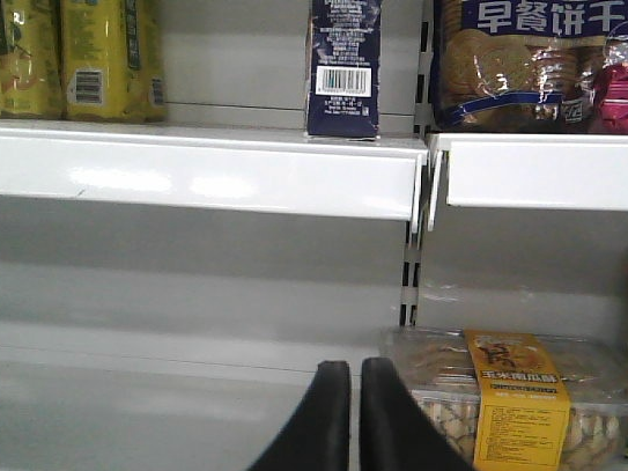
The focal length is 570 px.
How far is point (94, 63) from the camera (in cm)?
48.3
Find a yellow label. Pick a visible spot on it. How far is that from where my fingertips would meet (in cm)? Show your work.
Where the fingertips would meet: pixel (353, 402), depth ≈ 12.0 cm
Yellow label: pixel (514, 400), depth ≈ 47.2 cm
Ahead = object depth − fingertip depth = 47.2 − 12.0 = 35.2 cm
Right of the fingertips ≈ 13.2 cm
Down from the fingertips ≈ 8.6 cm
Total distance = √(ahead² + right² + down²) = √(35.2² + 13.2² + 8.6²) = 38.6 cm
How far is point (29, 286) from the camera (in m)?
0.679
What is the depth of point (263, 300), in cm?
65.0
